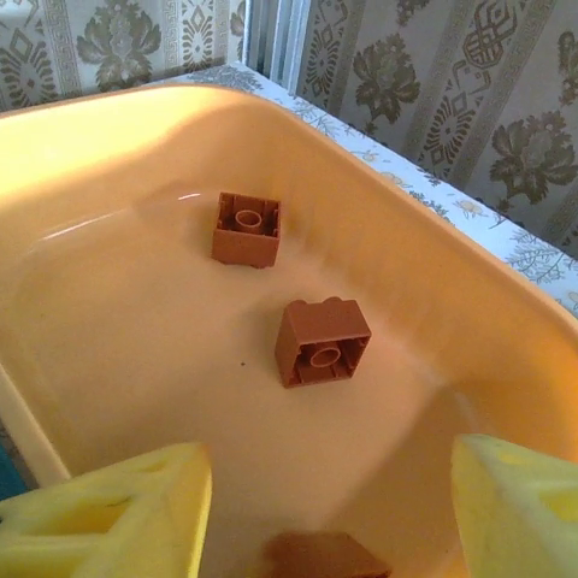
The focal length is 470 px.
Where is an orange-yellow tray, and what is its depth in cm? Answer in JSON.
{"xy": [559, 361], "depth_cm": 16.9}
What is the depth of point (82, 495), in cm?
7.2
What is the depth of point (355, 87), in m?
0.42
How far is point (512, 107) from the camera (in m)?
0.34
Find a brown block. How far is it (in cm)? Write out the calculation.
Position in the image: (324, 556)
Opposite edges: (264, 555), (372, 555)
Span in pixels = 372 - 264 = 108 px
Physical span ~ 3.7 cm
Distance from the camera = focal length * physical span / span in pixels = 470 * 3.7 / 108 = 16.1 cm
